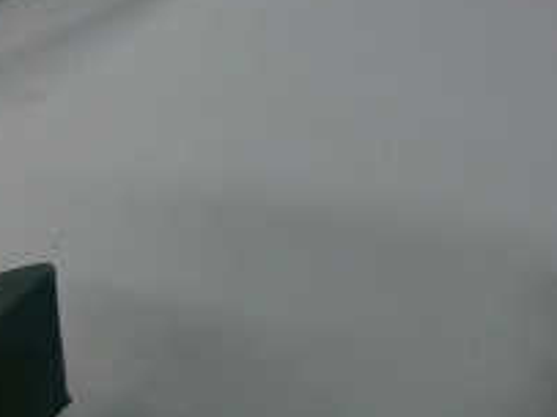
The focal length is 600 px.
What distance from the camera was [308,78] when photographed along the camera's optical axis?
14.7cm

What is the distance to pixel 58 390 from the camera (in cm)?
8.5

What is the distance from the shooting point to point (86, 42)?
0.160 meters

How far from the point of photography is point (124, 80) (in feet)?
0.493

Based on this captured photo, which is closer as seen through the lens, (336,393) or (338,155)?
(336,393)

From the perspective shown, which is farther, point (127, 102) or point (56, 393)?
point (127, 102)

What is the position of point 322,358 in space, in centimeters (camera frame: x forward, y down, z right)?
(10.7, 2.7, 0.8)

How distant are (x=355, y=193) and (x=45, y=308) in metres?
0.069

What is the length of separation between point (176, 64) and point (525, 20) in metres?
0.088

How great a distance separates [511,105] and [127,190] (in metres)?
0.089

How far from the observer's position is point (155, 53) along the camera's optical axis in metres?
0.155

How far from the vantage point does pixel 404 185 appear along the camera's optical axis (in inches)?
5.02

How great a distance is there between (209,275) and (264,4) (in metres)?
0.082

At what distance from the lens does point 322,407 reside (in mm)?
102

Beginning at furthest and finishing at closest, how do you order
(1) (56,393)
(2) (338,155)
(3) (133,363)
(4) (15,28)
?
1. (4) (15,28)
2. (2) (338,155)
3. (3) (133,363)
4. (1) (56,393)

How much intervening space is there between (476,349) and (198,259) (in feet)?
0.183

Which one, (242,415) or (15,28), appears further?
(15,28)

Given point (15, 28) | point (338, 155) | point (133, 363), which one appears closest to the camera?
point (133, 363)

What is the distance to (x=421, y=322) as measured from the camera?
0.110m

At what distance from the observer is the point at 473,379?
10.3 centimetres

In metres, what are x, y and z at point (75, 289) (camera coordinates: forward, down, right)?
(0.118, 0.016, -0.041)

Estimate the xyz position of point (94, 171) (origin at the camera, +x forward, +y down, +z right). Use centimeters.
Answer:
(13.5, -0.8, -4.1)
